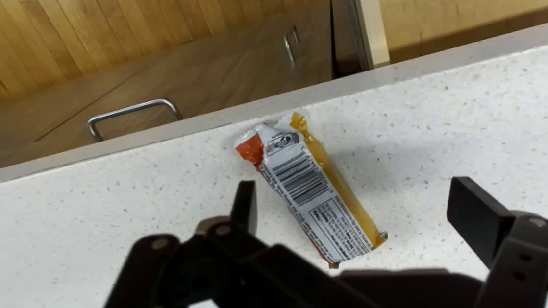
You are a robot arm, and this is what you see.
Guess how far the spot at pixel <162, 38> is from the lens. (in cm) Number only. 108.9
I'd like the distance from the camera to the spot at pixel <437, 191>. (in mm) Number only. 241
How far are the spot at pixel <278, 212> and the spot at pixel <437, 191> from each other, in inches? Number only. 4.5
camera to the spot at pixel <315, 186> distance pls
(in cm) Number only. 22.2
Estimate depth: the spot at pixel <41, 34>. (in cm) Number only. 113.3
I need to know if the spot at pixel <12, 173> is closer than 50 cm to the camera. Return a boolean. true
